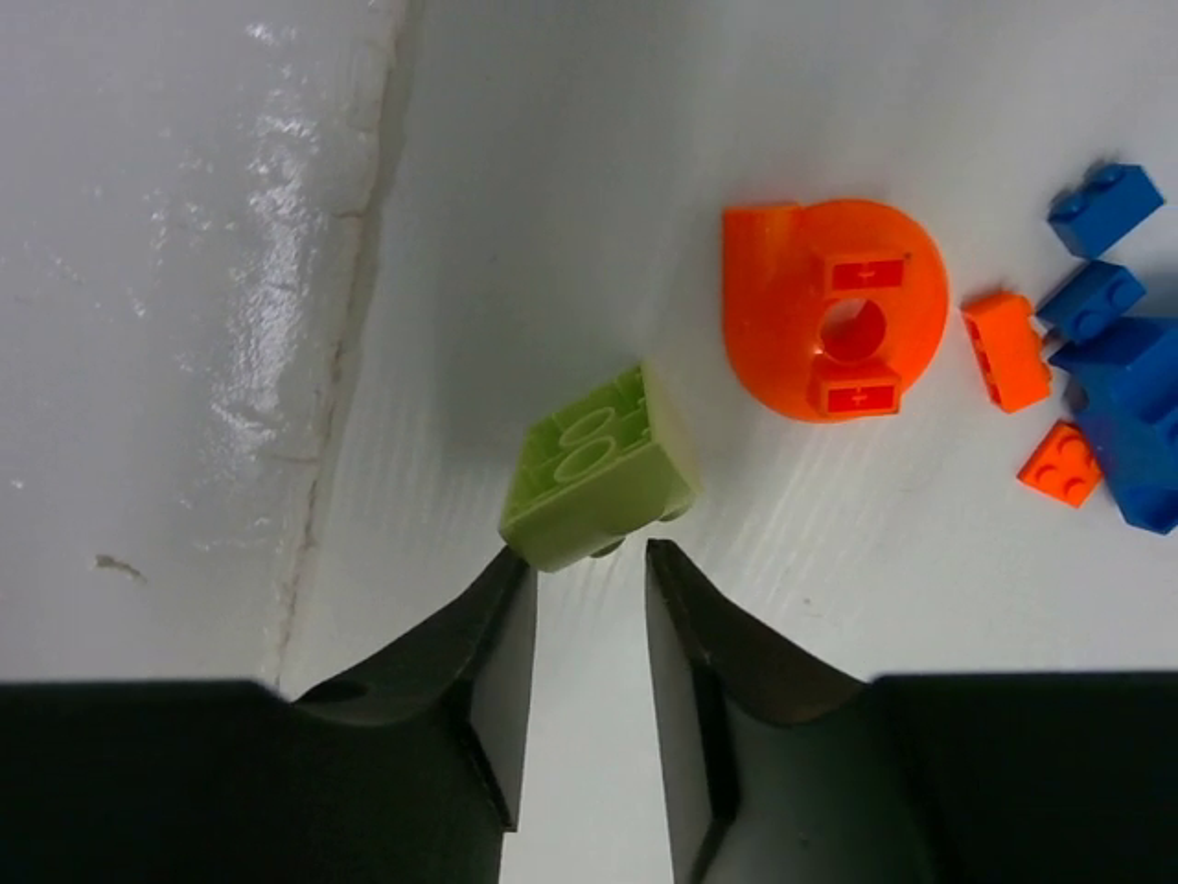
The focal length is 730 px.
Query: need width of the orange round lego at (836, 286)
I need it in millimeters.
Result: 46
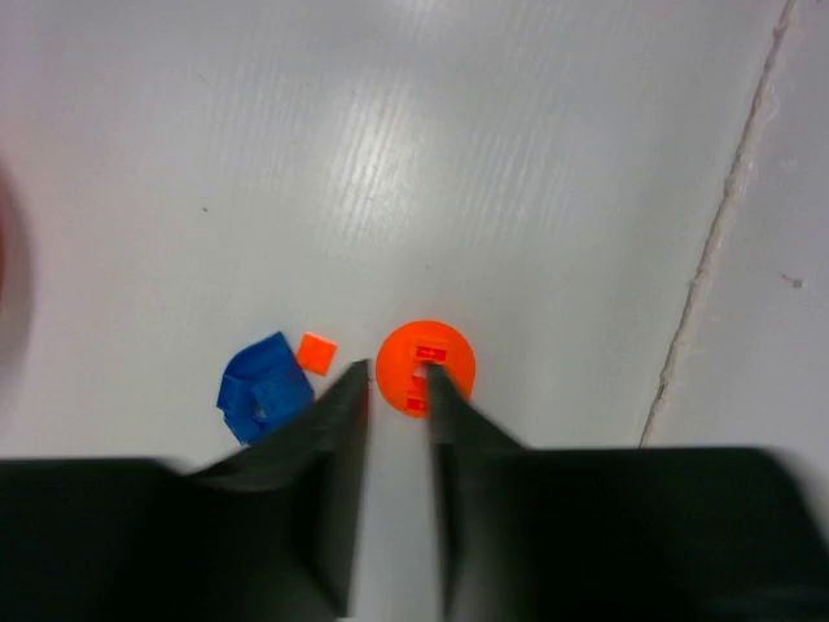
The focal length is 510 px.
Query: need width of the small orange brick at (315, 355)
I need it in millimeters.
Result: 16
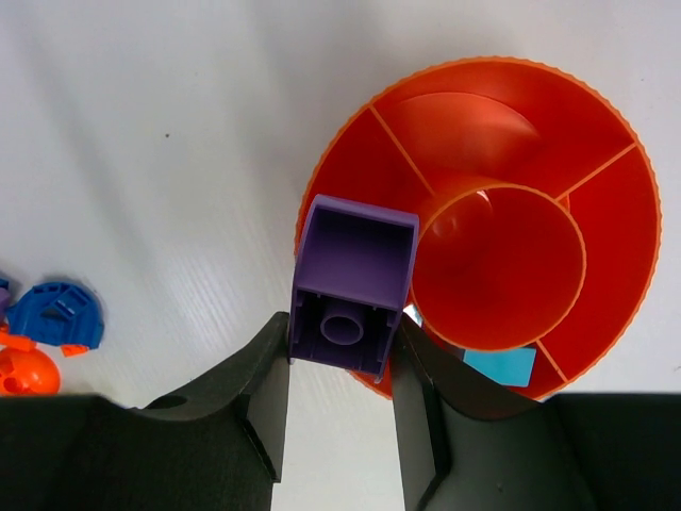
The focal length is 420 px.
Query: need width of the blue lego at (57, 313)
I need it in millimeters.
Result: 39
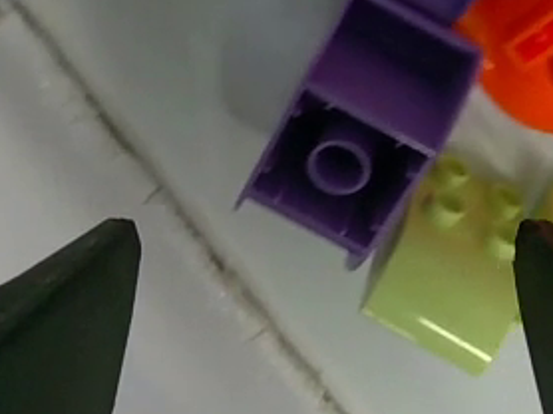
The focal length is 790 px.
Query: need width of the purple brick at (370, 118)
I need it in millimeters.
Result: 30
